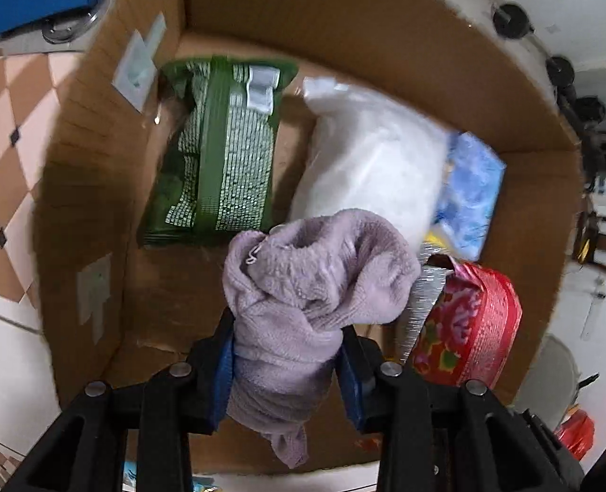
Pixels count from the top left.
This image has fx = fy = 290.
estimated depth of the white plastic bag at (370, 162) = 15.2 cm
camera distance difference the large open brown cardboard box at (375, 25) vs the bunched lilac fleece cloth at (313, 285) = 3.7 cm
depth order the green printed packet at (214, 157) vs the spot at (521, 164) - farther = the spot at (521, 164)
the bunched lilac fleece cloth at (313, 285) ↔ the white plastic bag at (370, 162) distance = 9.4 cm
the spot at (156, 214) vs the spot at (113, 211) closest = the spot at (113, 211)
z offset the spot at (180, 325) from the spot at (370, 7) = 7.9 cm
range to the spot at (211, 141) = 13.3 cm
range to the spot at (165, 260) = 17.6 cm
